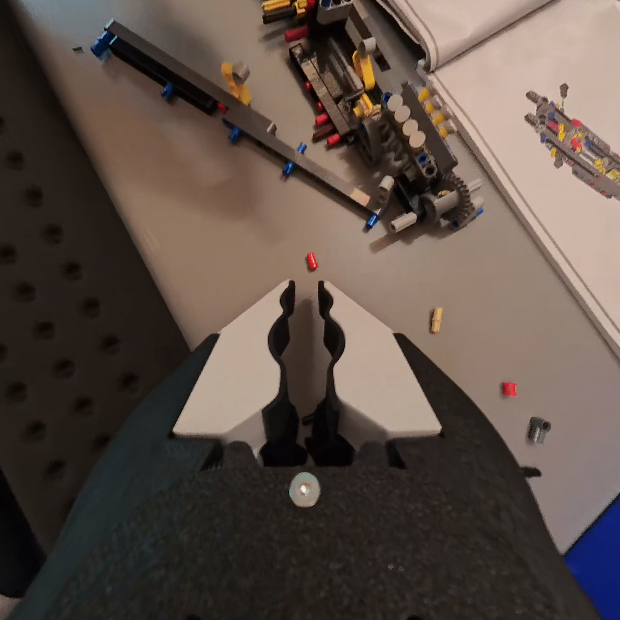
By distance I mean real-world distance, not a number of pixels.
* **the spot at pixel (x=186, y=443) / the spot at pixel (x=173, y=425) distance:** 0.7 centimetres
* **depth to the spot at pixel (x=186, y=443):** 6.1 centimetres
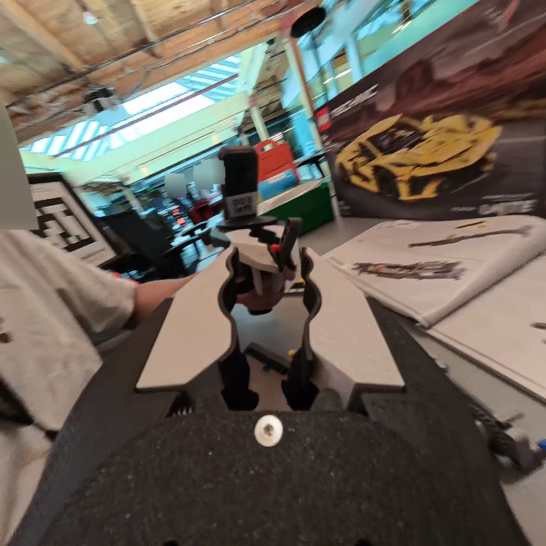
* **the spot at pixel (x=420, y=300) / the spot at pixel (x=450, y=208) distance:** 23.0 centimetres
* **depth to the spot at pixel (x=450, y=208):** 38.0 centimetres
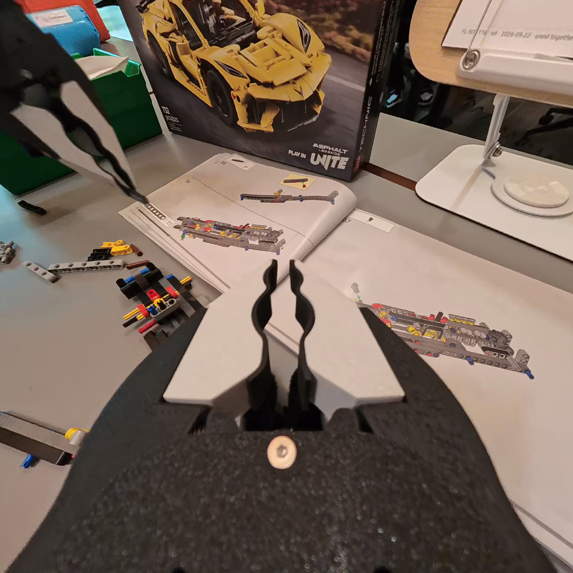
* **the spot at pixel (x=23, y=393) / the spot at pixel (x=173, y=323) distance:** 13.2 centimetres
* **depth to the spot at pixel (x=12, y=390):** 20.6 centimetres
